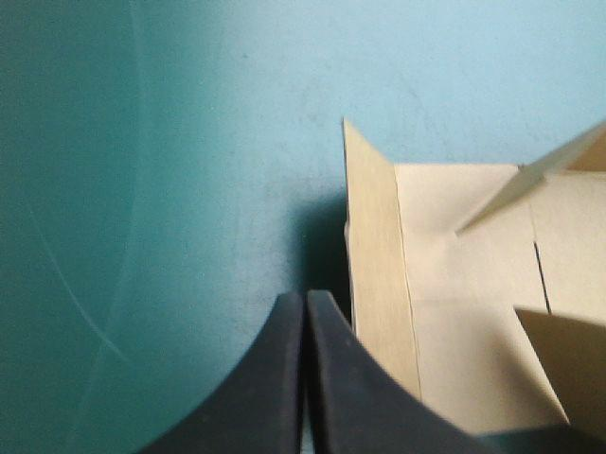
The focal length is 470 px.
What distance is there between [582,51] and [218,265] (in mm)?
384

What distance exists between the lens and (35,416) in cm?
26.3

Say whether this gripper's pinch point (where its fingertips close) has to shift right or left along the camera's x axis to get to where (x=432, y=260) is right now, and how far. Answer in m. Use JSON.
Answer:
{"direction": "right", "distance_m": 0.092}

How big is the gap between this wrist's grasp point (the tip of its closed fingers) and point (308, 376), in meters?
0.018

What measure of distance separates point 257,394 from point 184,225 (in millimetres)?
248

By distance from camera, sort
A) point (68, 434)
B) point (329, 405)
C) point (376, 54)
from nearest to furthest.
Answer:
point (329, 405), point (68, 434), point (376, 54)

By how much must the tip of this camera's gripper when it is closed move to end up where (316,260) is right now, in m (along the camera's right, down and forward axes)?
(0.011, 0.008, 0.205)

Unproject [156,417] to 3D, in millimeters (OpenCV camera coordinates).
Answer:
(-83, 125, 276)

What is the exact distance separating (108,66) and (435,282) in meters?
0.274

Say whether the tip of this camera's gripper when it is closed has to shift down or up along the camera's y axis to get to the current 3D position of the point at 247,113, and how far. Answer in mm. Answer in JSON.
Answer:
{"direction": "up", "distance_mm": 98}

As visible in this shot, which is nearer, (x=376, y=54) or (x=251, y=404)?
(x=251, y=404)

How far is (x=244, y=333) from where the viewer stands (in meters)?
0.301

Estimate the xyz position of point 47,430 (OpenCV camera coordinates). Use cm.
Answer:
(-13.9, 12.6, 26.2)

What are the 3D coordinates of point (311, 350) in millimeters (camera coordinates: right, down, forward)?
(3, 30, 95)

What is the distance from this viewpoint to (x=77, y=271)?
0.946 ft

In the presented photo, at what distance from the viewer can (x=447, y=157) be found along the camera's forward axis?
0.371 m

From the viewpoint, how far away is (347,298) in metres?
0.321

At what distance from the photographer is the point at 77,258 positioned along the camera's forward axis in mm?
290

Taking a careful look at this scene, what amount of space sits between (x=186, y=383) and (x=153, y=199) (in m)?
0.119

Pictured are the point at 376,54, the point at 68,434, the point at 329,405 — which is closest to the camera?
the point at 329,405

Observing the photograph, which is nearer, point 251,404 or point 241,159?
point 251,404

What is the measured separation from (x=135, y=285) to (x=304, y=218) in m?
0.119

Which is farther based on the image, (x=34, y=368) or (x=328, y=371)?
(x=34, y=368)

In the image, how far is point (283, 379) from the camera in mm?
78

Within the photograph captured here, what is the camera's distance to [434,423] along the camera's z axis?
0.065 m

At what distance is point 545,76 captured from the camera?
0.417m

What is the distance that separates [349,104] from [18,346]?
273mm
